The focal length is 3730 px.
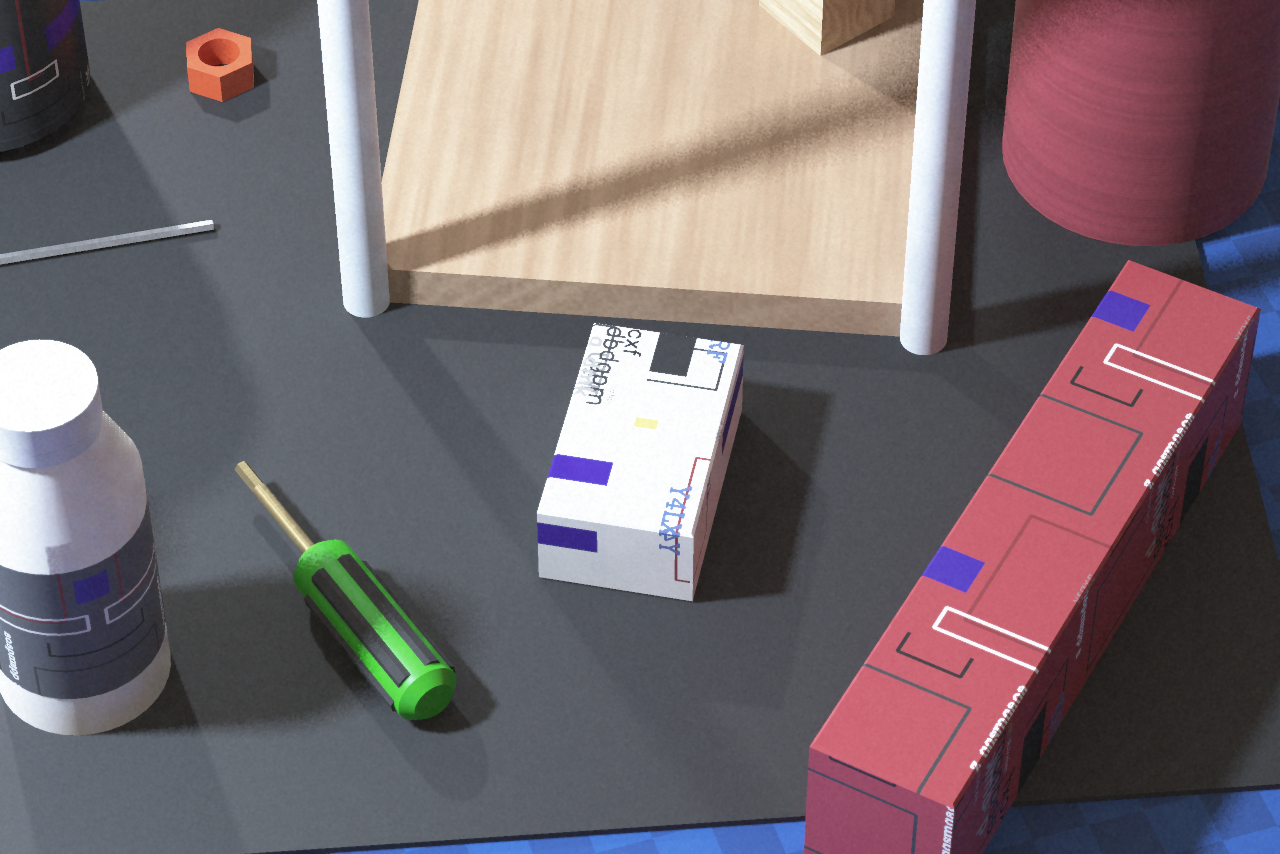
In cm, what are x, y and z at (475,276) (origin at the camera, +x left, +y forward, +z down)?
(4.6, 104.8, -4.2)

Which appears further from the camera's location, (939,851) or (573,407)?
(573,407)

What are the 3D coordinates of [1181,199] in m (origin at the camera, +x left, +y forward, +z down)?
(-0.154, 1.061, -0.065)

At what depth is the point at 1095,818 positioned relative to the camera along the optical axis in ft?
3.080

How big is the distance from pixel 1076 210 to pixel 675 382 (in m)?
0.145

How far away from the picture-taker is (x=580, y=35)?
1.116 meters

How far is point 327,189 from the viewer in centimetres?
109.0

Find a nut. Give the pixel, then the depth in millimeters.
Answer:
[220,53], 1124 millimeters

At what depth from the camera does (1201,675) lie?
3.172ft

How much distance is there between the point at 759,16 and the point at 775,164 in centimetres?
6.5

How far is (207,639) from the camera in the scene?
97.5cm

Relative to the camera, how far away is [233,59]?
1.124 metres

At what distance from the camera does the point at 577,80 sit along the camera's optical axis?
1.102 meters

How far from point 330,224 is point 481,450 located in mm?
100

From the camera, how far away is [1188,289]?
0.997m

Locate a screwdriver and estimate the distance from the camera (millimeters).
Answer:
[365,618], 957 millimeters

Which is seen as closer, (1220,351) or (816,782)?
(816,782)

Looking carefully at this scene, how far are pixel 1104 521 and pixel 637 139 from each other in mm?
215

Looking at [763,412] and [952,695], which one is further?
[763,412]
